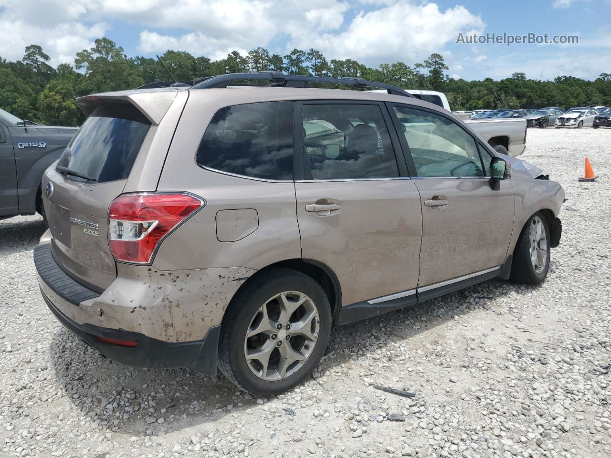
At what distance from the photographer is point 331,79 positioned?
11.5ft

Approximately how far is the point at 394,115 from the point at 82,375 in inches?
113

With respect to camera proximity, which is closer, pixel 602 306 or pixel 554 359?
pixel 554 359

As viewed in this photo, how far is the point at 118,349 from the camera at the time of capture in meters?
2.59

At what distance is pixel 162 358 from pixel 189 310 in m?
0.30

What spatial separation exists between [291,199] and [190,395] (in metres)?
1.41

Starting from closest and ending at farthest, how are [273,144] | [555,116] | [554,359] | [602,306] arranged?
[273,144], [554,359], [602,306], [555,116]

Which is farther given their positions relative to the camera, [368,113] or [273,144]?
[368,113]

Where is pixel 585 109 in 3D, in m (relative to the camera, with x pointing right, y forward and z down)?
(23.16, 40.75, -9.84)

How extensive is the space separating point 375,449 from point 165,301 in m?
1.36

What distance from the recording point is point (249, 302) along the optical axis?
9.00 feet

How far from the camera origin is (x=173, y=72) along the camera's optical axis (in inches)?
171

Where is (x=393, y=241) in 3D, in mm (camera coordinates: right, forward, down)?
(607, 3422, 84)

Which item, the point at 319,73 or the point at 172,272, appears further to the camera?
the point at 319,73

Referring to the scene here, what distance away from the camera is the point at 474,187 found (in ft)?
13.1

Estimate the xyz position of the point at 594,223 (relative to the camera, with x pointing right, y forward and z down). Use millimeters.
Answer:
(4375, 7480, -90)

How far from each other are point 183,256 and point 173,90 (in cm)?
97

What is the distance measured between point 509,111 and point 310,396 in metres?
45.0

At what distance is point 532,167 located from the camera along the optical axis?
501 cm

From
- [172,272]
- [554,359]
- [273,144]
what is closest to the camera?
[172,272]

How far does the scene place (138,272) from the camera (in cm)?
248

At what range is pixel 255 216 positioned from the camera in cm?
272

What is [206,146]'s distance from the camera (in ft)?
8.82
